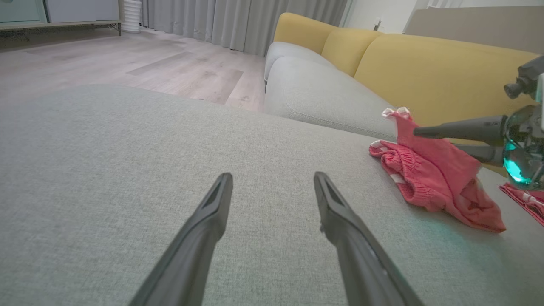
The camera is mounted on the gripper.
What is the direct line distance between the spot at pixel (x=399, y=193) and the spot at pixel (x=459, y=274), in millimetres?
105

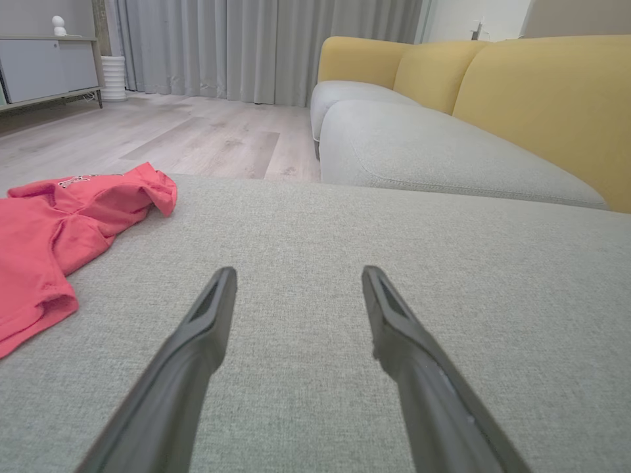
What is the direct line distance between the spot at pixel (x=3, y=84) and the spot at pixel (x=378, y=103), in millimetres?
1975

